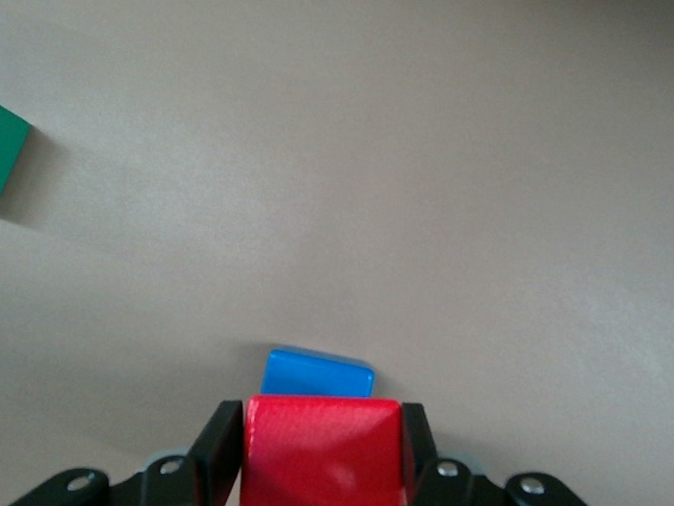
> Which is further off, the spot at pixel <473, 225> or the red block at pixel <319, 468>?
The spot at pixel <473, 225> is more distant.
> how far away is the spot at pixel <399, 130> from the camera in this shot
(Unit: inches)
I'd say 10.9in.
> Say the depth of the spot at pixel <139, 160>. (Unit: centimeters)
27.6cm, roughly.
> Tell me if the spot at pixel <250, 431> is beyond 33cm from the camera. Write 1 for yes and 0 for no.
0
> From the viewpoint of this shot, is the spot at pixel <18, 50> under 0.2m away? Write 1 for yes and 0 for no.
0
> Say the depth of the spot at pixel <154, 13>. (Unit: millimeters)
288mm, roughly.
